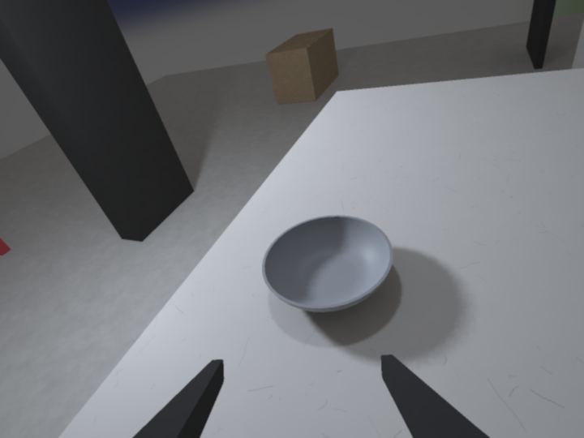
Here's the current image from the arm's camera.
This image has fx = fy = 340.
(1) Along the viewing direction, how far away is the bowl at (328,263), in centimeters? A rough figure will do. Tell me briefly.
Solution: Measured from the camera, the bowl at (328,263) is 38cm away.
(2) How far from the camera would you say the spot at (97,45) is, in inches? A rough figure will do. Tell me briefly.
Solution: The camera is separated from the spot at (97,45) by 60in.
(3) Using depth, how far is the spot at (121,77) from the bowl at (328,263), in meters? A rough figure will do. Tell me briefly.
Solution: The direct distance between the spot at (121,77) and the bowl at (328,263) works out to 1.70m.
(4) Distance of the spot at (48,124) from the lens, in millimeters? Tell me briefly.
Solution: From where the picture was taken, the spot at (48,124) is about 1488mm away.
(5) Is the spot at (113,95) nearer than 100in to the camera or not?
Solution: yes
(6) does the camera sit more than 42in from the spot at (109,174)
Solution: yes
